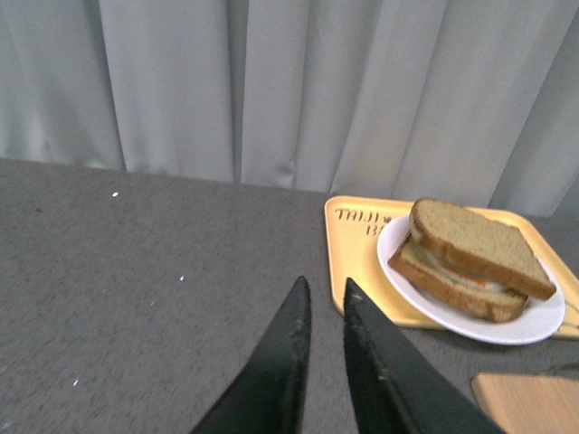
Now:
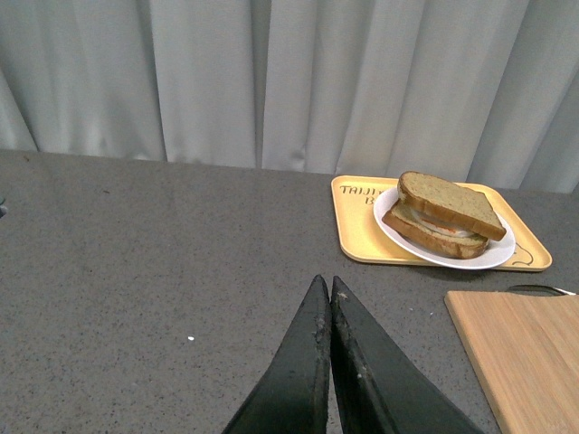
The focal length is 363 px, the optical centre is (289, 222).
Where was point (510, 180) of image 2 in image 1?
[543, 205]
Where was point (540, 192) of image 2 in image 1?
[577, 221]
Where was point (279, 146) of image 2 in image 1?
[261, 158]
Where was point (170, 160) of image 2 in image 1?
[129, 169]
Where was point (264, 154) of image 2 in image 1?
[243, 166]
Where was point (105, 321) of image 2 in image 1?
out of view
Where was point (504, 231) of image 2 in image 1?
[553, 289]
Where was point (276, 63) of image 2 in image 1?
[257, 53]
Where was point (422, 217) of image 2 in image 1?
[442, 263]
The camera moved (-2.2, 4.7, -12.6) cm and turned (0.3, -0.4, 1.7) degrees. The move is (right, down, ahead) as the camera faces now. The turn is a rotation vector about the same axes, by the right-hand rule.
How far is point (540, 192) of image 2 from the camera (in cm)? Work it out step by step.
In image 1: (577, 221)
Lens distortion: small
Without the rotation = (577, 221) rotated by (-0.3, 0.4, -1.7) degrees = (581, 214)
Disparity in x = 581 - 540 = 41 px
Pixels from centre = 581 - 289 = 292 px
Depth = (focal length * move right - pixels from centre * move ahead) / disparity = (363 * (-2.2) - 292 * (-12.6)) / 41 = (-798.6 - (-3679.2)) / 41 = 2880.6 / 41 = 70.3 cm
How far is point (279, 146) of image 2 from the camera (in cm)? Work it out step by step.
In image 1: (261, 158)
Lens distortion: small
Without the rotation = (261, 158) rotated by (-0.3, 0.4, -1.7) degrees = (262, 161)
Disparity in x = 262 - 279 = -17 px
Pixels from centre = 262 - 289 = -27 px
Depth = (focal length * move right - pixels from centre * move ahead) / disparity = (363 * (-2.2) - (-27) * (-12.6)) / (-17) = (-798.6 - 340.2) / (-17) = -1138.8 / (-17) = 67.0 cm
